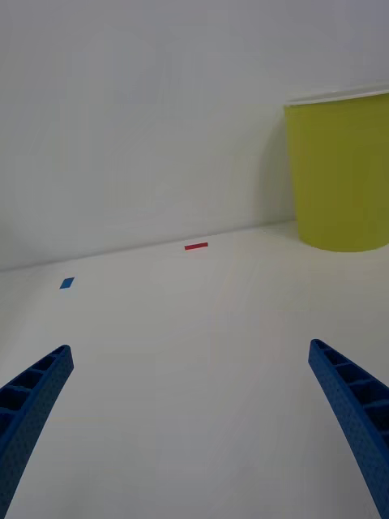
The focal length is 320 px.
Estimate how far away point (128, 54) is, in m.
0.506
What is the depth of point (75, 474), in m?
0.259
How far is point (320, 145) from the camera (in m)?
0.446
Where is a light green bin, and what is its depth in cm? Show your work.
Pixel: (340, 169)
Edge pixels: (336, 95), (345, 252)
Apparent size = √((345 − 336)² + (252 − 95)²) = 157 px
Physical size ≈ 23.3 cm
Depth = focal length × physical size / apparent size = 320 × 23.3 / 157 = 47.5 cm
